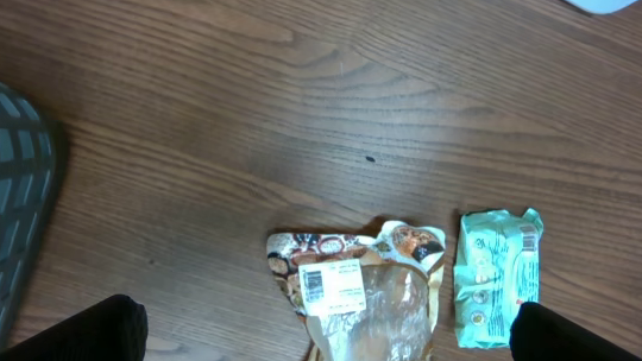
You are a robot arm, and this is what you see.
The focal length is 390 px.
Find the distance between the point at (484, 253) and the camera. (in inches) Digits only. 12.9
does the point at (225, 55) exceed 8 inches in distance from the camera Yep.
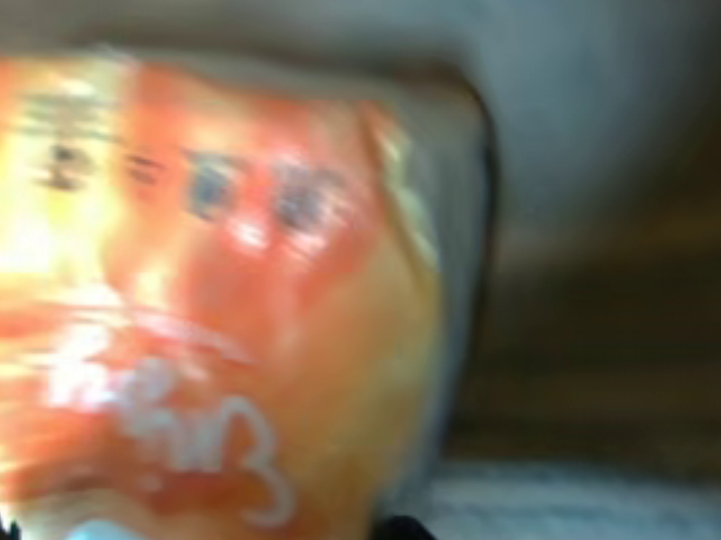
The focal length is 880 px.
Find the distance between the point at (168, 527) and the camera. (in inches) Digits only. 3.6
does the point at (349, 409) exceed 1 inch in distance from the camera Yep.
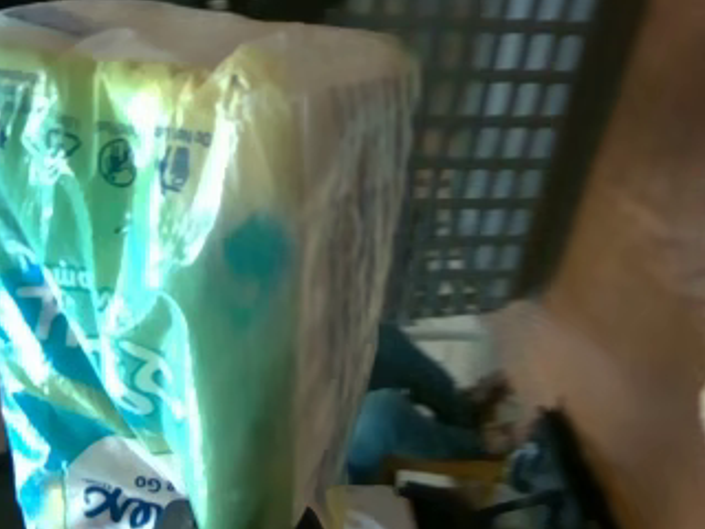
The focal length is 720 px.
Find the distance between the point at (241, 503) and the camera. (in inches) Digits only. 2.9
does the point at (426, 164) exceed 9.7 inches in distance from the camera Yep.
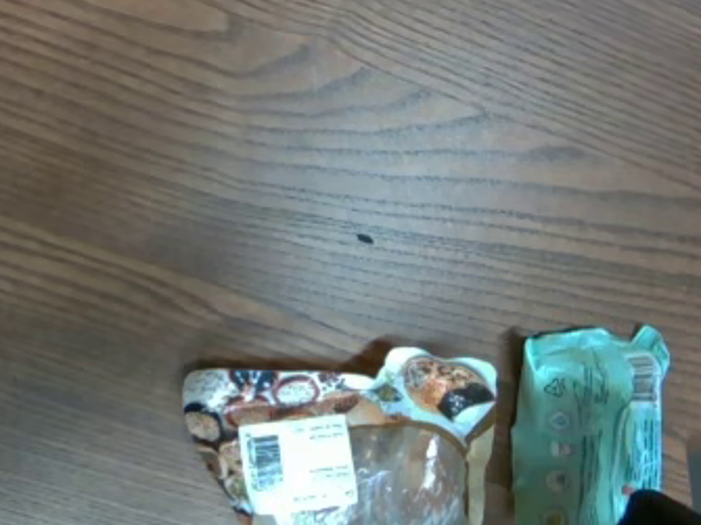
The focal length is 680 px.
Find the distance between the point at (519, 348) and the camera. (in inches) Digits only. 14.1
does the point at (595, 406) exceed 8 inches in distance from the camera Yep.
